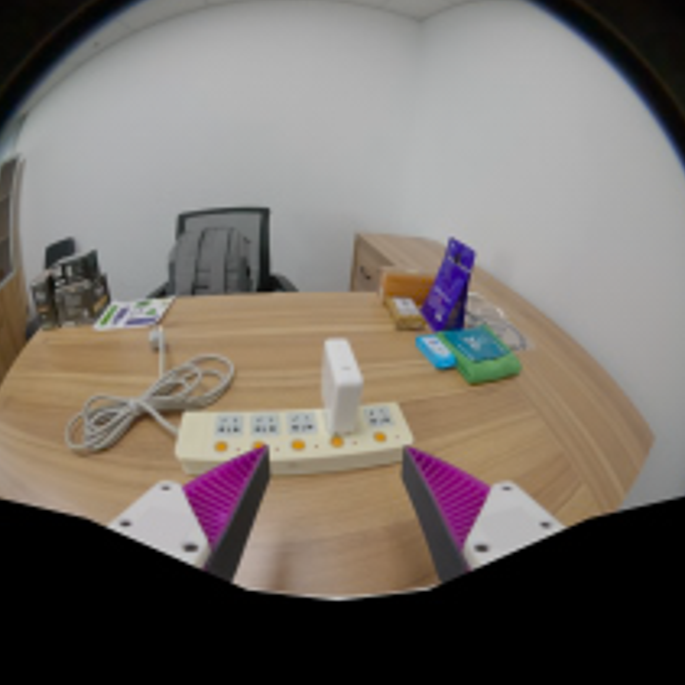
Input: distance from the spot at (361, 102) to the spot at (193, 524)?
[a] 115.6 centimetres
[b] 188.8 centimetres
Output: [b]
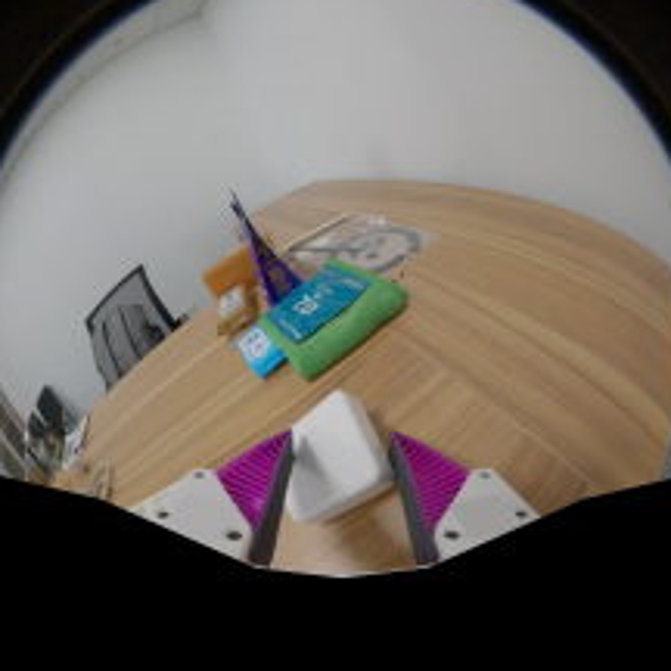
Input: distance from the spot at (156, 312) to the spot at (343, 225)?
[a] 84.0 centimetres
[b] 32.8 centimetres
[c] 134.5 centimetres
[d] 52.5 centimetres
Output: [a]
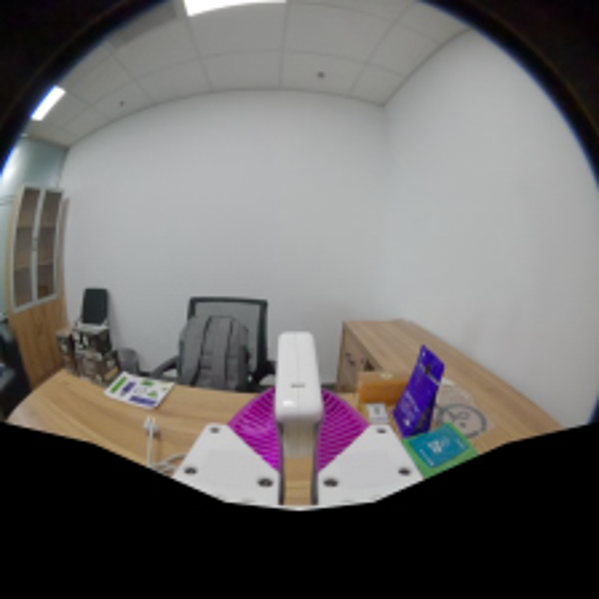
Input: distance from the spot at (442, 442) to the spot at (453, 461)?
[a] 6.0 centimetres
[b] 3.9 centimetres
Output: [a]
